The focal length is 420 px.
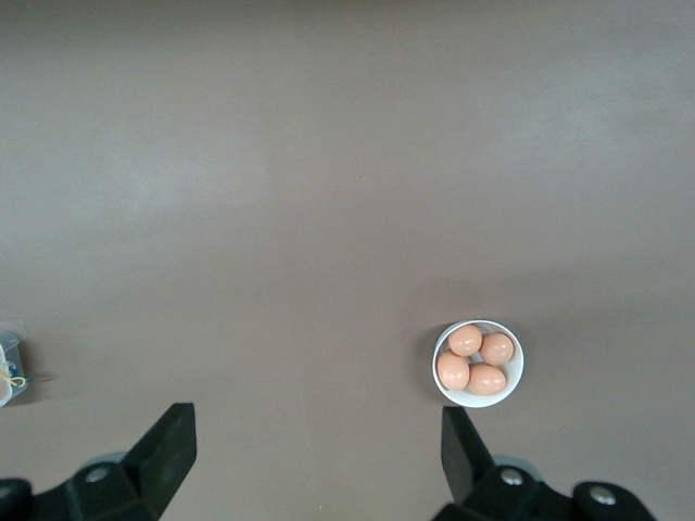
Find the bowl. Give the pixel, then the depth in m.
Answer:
(479,364), 0.563 m

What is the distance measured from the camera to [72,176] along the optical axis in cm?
55.9

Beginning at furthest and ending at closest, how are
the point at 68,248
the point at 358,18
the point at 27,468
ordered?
the point at 27,468 → the point at 68,248 → the point at 358,18

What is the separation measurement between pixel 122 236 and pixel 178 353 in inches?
7.05

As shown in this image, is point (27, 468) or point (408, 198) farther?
point (27, 468)

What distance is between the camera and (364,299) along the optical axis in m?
0.58

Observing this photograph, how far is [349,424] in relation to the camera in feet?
1.97

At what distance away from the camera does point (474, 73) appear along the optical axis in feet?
1.77

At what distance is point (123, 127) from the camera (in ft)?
1.80

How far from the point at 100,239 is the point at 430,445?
0.55 m

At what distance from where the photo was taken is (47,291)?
1.900 feet

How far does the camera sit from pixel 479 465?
113mm

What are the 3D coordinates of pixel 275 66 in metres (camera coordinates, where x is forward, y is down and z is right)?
(0.540, -0.253, -0.096)

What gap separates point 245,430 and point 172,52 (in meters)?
0.52

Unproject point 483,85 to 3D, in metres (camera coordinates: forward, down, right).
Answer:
(0.542, -0.230, 0.173)

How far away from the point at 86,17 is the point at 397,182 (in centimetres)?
45.2

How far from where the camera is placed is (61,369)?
593 millimetres

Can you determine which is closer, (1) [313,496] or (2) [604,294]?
(2) [604,294]
